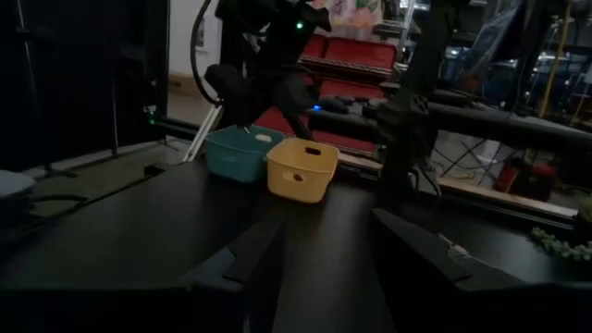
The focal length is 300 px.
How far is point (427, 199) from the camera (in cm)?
54.8
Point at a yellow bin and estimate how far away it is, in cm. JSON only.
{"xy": [299, 154], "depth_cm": 57.6}
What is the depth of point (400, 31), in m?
2.324
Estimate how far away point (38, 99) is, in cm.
204.8
